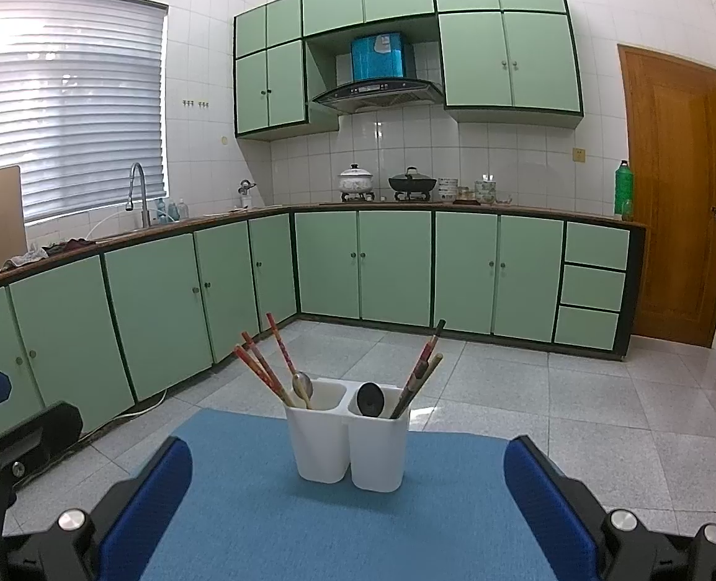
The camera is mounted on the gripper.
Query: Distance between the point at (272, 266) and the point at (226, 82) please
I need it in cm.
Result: I get 145.0 centimeters.
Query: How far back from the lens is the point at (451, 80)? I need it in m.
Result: Around 1.851 meters.
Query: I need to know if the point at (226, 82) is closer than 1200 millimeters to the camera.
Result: No
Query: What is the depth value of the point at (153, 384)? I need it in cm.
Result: 149.2 centimeters or so.
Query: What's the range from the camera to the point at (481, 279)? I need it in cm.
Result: About 200.7 centimeters.
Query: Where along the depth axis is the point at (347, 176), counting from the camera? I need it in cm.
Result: Roughly 238.7 centimeters.
